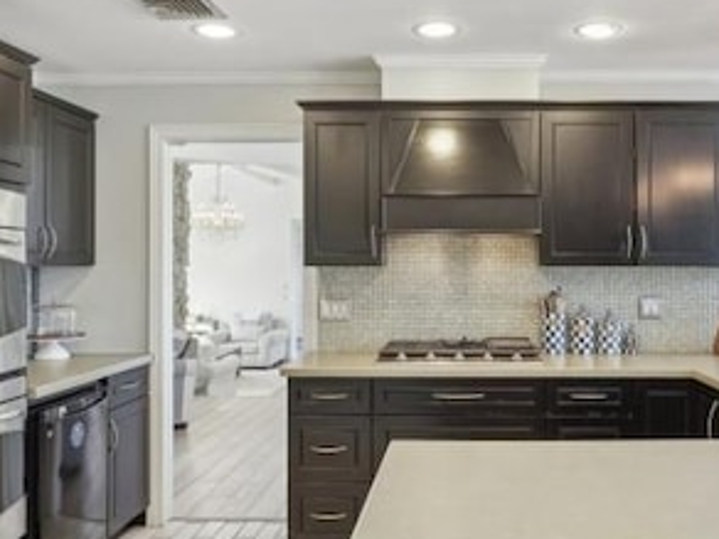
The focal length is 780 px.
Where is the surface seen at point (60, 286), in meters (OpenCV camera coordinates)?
(-1.66, 0.11, 4.71)

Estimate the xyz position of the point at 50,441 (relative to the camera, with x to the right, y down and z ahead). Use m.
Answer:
(-1.25, 0.72, 3.42)

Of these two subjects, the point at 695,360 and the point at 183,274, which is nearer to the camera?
the point at 695,360

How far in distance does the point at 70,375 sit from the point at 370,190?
1.66 meters

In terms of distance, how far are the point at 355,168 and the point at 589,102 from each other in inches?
50.1

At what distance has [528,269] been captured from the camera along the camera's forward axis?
4.25 m

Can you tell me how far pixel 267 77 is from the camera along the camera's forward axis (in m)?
4.53

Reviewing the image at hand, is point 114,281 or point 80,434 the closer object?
point 80,434

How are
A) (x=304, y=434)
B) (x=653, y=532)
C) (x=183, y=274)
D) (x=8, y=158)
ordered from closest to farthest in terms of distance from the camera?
(x=653, y=532)
(x=8, y=158)
(x=304, y=434)
(x=183, y=274)

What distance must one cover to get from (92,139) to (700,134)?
3368mm

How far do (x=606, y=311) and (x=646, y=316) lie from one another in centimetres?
23

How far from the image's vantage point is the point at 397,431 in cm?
372

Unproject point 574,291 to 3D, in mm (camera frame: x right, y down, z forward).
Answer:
(1218, 126, 4229)

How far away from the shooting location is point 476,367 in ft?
12.0

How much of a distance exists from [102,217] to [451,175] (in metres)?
2.05

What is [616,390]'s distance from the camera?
11.7 ft

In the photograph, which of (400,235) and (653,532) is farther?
(400,235)

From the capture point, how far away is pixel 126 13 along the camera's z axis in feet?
11.9

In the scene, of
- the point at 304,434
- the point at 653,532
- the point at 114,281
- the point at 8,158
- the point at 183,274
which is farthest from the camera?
the point at 183,274

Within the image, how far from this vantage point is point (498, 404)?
11.9 ft

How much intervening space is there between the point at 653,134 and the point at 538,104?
2.07 ft

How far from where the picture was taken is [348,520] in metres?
3.76

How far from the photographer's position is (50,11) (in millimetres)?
3639
